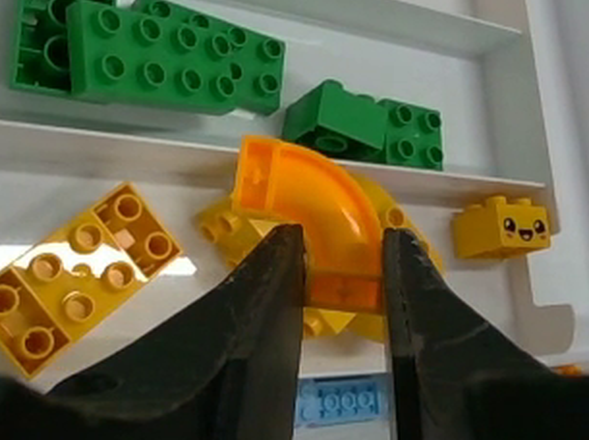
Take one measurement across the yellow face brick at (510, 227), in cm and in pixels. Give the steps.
Real span ~ 4.4 cm
Edges: (452, 227), (549, 227)
Span in the image = 549 - 452 = 97 px
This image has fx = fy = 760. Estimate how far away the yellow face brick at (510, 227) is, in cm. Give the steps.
Depth = focal length * real span / span in the image = 760 * 4.4 / 97 = 34.5 cm
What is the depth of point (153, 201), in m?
0.278
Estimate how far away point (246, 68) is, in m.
0.306
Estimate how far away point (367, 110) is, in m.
0.309
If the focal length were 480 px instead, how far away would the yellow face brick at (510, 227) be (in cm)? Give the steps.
Depth = focal length * real span / span in the image = 480 * 4.4 / 97 = 21.8 cm
